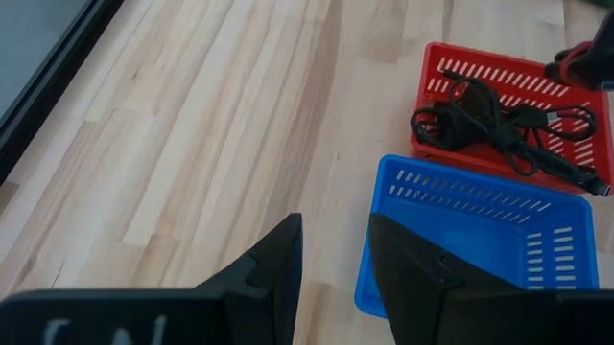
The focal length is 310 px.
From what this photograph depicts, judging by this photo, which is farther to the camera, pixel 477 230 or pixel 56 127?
pixel 56 127

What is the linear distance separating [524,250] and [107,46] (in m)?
0.472

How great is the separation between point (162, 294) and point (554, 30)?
0.485 metres

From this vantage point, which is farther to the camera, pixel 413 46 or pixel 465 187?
pixel 413 46

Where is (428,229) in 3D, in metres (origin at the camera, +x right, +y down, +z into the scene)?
(0.104, 0.047, 0.271)

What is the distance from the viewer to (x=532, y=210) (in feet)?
0.795

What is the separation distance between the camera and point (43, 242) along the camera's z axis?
10.49 inches

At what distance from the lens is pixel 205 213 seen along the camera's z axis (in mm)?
278

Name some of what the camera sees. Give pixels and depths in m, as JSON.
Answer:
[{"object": "red basket", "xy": [451, 66], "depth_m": 0.287}]

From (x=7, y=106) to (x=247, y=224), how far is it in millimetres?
265

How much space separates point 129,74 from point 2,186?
159 millimetres

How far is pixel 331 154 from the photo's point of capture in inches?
11.83

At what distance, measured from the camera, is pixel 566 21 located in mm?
368

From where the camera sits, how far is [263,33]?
360 mm

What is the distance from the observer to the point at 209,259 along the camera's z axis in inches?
10.35

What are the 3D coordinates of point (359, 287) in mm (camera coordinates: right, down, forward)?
(32, 72, 200)

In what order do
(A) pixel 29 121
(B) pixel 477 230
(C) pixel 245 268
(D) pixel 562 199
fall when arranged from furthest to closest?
1. (A) pixel 29 121
2. (B) pixel 477 230
3. (D) pixel 562 199
4. (C) pixel 245 268

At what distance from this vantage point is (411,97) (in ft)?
1.070
